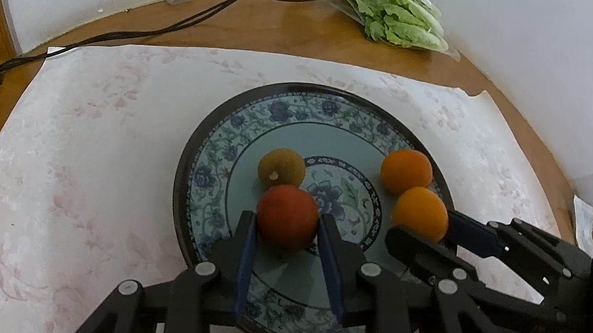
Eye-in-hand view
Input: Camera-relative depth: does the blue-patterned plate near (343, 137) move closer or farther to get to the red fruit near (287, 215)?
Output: closer
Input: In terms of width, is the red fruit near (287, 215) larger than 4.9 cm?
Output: nope
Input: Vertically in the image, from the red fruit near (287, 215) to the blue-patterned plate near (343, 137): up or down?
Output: up
